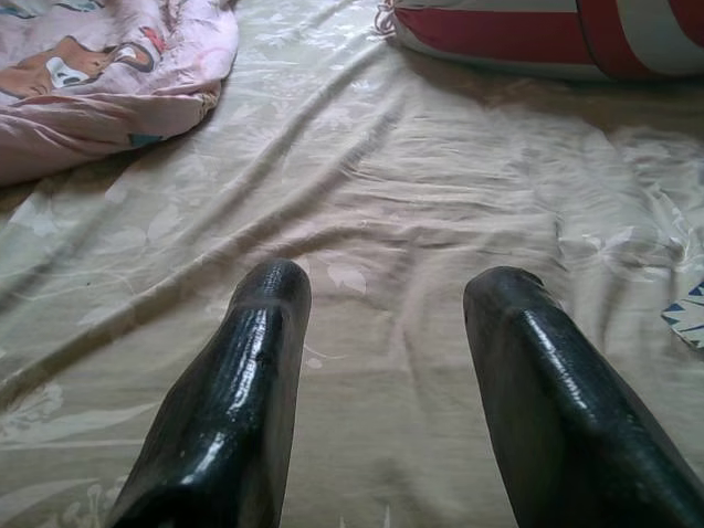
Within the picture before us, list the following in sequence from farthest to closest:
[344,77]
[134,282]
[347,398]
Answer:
[344,77] > [134,282] > [347,398]

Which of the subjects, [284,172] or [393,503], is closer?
[393,503]

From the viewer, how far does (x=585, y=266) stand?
15.47 inches

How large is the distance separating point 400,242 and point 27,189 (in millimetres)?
358

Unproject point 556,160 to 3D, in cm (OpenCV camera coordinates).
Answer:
(24.7, -12.5, 53.2)

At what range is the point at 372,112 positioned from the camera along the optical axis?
592 mm

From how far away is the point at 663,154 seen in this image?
561mm

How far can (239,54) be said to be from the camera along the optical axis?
69.2 cm

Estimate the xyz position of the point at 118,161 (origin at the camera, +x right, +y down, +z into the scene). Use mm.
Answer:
(-243, -107, 461)

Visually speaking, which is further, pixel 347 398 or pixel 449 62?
pixel 449 62

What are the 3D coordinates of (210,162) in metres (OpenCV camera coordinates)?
(-0.153, -0.110, 0.480)

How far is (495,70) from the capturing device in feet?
2.334

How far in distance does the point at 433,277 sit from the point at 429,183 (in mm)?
142

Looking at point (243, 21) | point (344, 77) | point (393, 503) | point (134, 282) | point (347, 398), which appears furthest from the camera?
point (243, 21)

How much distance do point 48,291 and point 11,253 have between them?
0.057m

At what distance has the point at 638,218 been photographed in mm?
450

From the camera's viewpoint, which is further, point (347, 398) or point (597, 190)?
point (597, 190)

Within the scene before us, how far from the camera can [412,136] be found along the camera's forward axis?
55.5cm

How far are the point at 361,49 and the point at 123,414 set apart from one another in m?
0.675

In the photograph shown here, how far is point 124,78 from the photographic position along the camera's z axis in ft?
1.762

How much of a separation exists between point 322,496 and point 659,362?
0.262 m

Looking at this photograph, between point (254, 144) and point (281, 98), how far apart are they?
0.123m

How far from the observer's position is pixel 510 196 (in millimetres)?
471
